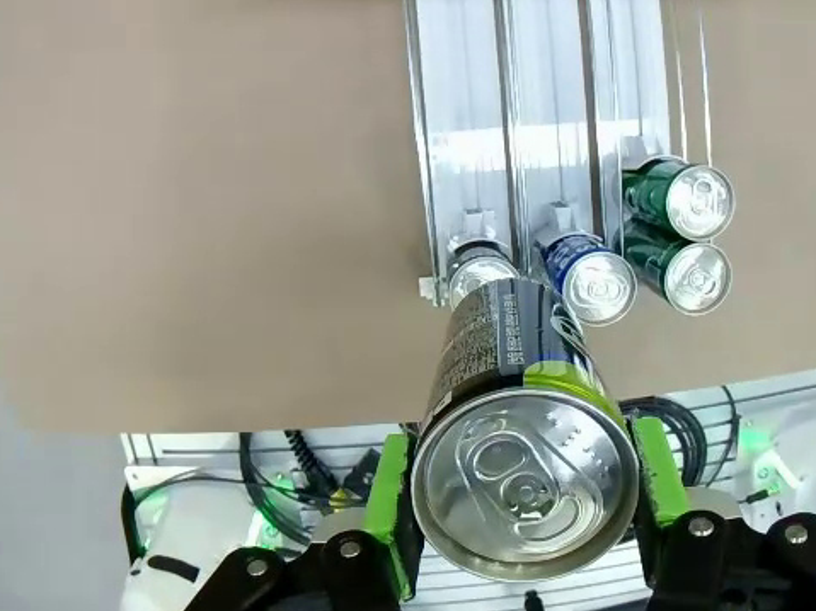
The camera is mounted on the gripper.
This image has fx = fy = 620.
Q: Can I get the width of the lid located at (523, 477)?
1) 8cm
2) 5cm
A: 2
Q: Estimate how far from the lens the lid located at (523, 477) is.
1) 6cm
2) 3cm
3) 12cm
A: 3
